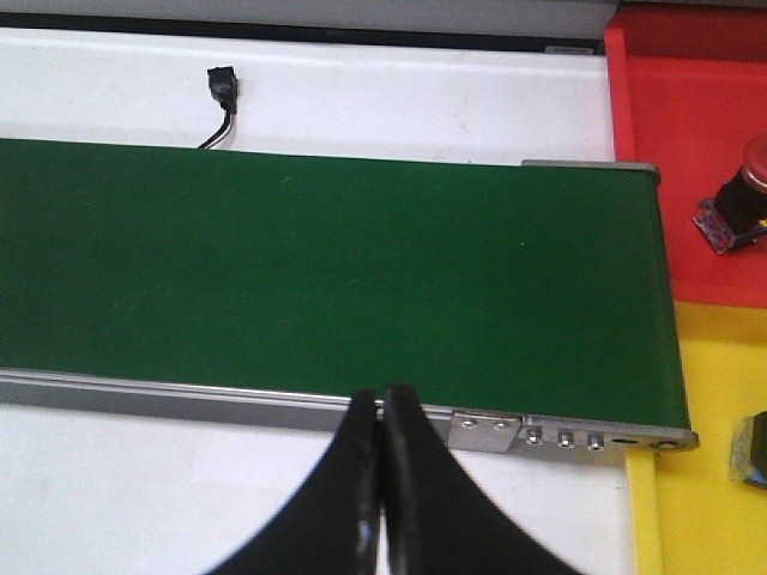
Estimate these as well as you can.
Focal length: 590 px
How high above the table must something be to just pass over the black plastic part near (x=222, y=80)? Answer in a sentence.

Measured up from the table, the highest point of the black plastic part near (x=222, y=80) is at 1.6 cm.

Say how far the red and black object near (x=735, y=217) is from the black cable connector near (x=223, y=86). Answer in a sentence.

The distance separating the red and black object near (x=735, y=217) and the black cable connector near (x=223, y=86) is roughly 37.5 cm.

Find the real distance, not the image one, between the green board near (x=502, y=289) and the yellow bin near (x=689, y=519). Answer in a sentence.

The green board near (x=502, y=289) and the yellow bin near (x=689, y=519) are 15.7 cm apart.

